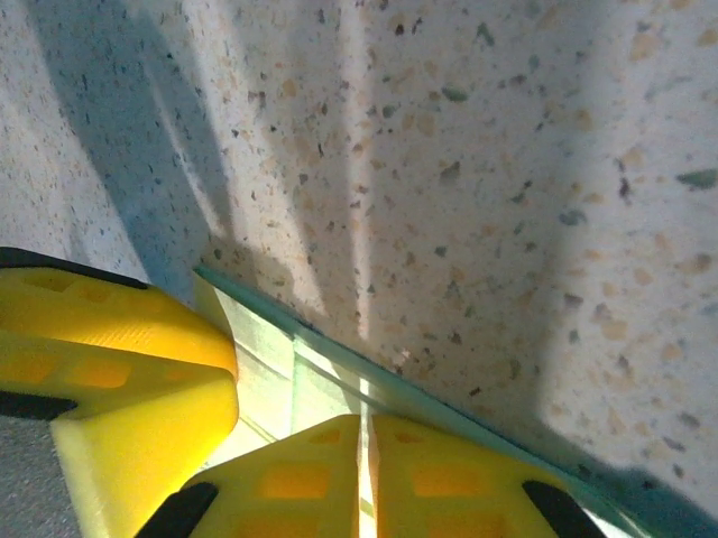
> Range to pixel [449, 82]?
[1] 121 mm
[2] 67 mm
[2] 67 mm
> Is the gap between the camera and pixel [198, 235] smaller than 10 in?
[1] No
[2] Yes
[2] Yes
